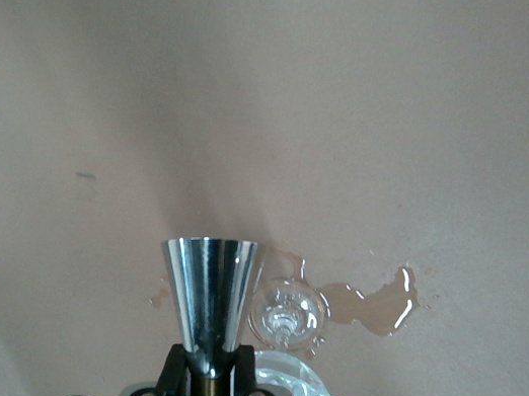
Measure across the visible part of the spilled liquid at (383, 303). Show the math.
Real span ≈ 7.1 cm
Edge pixels: (333, 316), (417, 295)
Span in the image = √((417 - 333)² + (316 - 295)²) = 87 px
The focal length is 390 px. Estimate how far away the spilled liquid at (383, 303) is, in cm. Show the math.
Depth = focal length × real span / span in the image = 390 × 7.1 / 87 = 31.8 cm
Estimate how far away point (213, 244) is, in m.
0.135
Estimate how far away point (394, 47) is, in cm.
28.1
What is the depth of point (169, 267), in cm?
14.4
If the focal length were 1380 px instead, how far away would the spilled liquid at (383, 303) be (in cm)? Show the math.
Depth = focal length × real span / span in the image = 1380 × 7.1 / 87 = 112.6 cm
